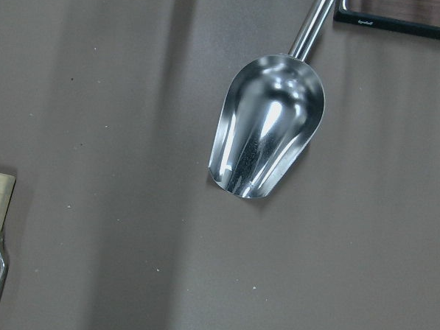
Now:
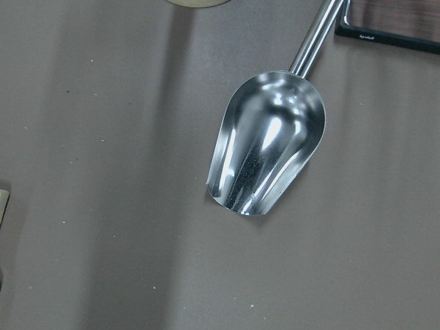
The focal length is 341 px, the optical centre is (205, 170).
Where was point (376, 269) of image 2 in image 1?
[377, 250]
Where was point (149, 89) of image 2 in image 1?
[151, 76]
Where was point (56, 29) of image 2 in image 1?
[60, 19]
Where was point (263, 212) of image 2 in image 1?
[264, 194]
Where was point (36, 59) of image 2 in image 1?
[41, 48]
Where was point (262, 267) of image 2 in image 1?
[264, 249]
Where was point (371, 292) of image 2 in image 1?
[371, 274]
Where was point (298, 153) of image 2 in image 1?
[298, 136]
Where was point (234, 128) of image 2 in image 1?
[235, 113]
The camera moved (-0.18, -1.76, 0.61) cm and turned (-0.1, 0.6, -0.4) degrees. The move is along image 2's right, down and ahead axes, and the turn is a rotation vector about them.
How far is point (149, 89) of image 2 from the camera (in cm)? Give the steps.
In image 1: (151, 76)
Lens distortion: small
Corrected for the turn = (151, 76) rotated by (0.1, -0.6, 0.4) degrees = (148, 75)
Disparity in y = 75 - 89 = -14 px
Pixels from centre = 75 - 170 = -95 px
Depth = (focal length * move down - pixels from centre * move ahead) / disparity = (341 * (-1.76) - (-95) * 0.61) / (-14) = (-600.16 - (-57.95)) / (-14) = -542.21 / (-14) = 38.7 cm
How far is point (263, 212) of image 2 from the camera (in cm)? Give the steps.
In image 1: (264, 194)
Lens distortion: small
Corrected for the turn = (264, 194) rotated by (0.1, -0.6, 0.4) degrees = (260, 194)
Disparity in y = 194 - 212 = -18 px
Pixels from centre = 194 - 170 = 24 px
Depth = (focal length * move down - pixels from centre * move ahead) / disparity = (341 * (-1.76) - 24 * 0.61) / (-18) = (-600.16 - 14.64) / (-18) = -614.8 / (-18) = 34.2 cm
